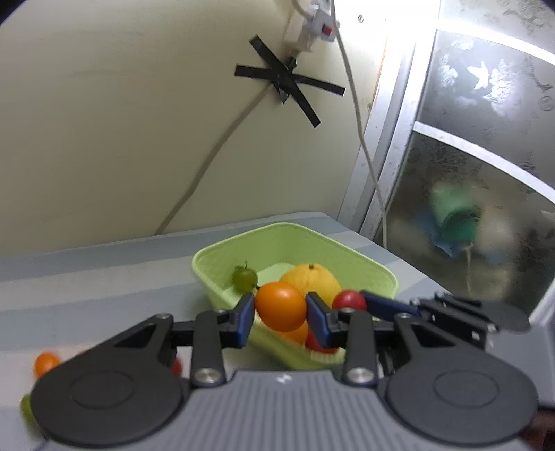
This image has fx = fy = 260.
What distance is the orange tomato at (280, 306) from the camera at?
14 centimetres.
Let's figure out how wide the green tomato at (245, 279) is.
3 centimetres.
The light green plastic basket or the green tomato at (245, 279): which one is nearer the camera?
The green tomato.
